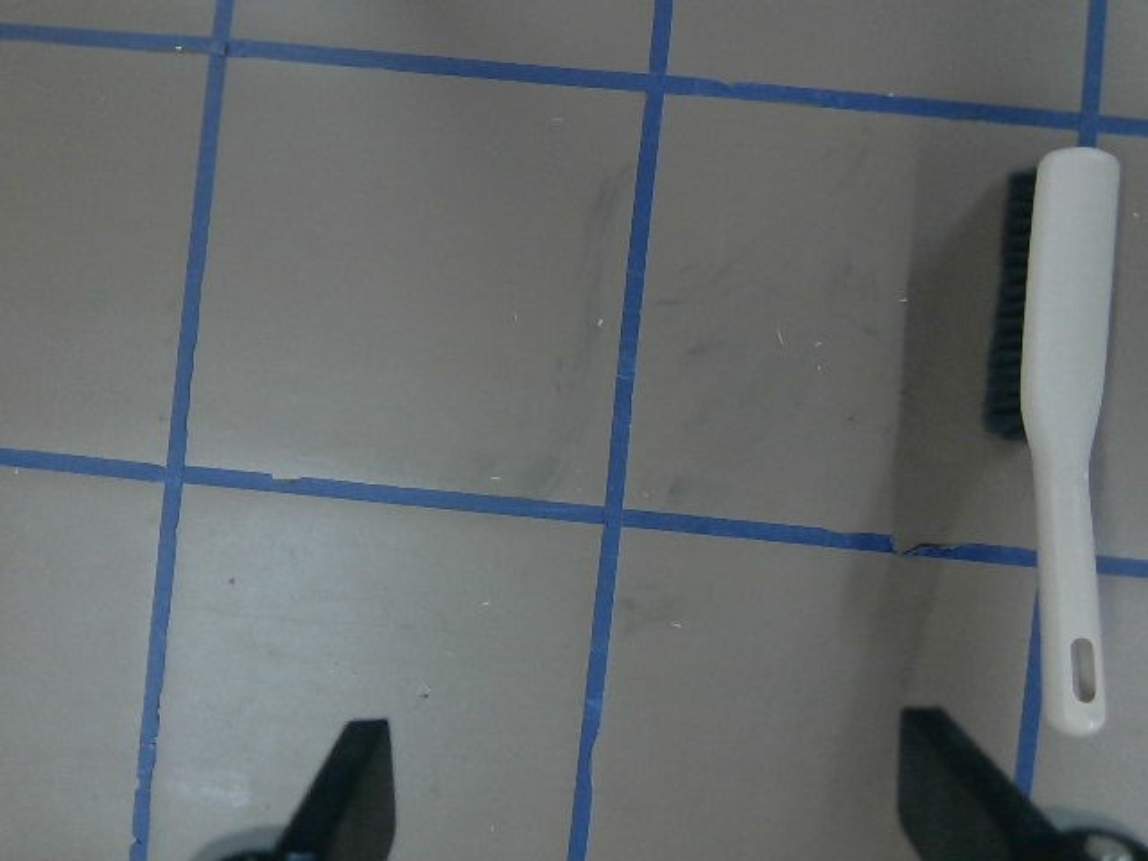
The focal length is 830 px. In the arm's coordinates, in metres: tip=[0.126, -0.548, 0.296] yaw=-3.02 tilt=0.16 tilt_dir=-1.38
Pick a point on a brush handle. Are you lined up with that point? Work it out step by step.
Brush handle: pixel (1078, 180)
Where the gripper would land: (612, 567)
Offset right in the picture ≈ 0.226 m
Offset up in the picture ≈ 0.187 m
Picture right, in the arm's axes = (cos(yaw), sin(yaw)) = (cos(-3.02), sin(-3.02)) = (-0.993, -0.121)
Picture up, in the arm's axes = (-sin(yaw), cos(yaw)) = (0.121, -0.993)
Move = offset right · picture right + offset up · picture up = 0.226 · (-0.993, -0.121) + 0.187 · (0.121, -0.993) = (-0.202, -0.213) m
Goal = tip + move = (0.126, -0.548) + (-0.202, -0.213) = (-0.076, -0.761) m
Length of the move = √((-0.202)² + (-0.213)²) = 0.294 m
Lined up (within 0.02 m)? 0.294 ≥ 0.02, so no
